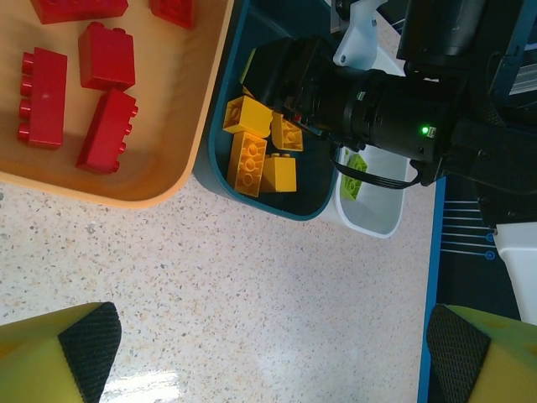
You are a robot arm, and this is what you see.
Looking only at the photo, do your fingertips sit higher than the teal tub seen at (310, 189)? No.
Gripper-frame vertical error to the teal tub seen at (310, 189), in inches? Down by 3.4 inches.
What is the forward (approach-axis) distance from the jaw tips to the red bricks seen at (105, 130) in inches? 6.7 inches.
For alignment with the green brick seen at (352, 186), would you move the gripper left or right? Right.
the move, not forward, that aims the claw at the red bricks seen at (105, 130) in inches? Left by 5.0 inches, up by 0.4 inches.
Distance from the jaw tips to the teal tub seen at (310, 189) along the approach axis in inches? 10.8 inches.
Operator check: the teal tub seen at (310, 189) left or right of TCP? Right.
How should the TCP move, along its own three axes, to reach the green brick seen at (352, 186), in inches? Right by 4.5 inches, down by 4.9 inches, forward by 14.5 inches.
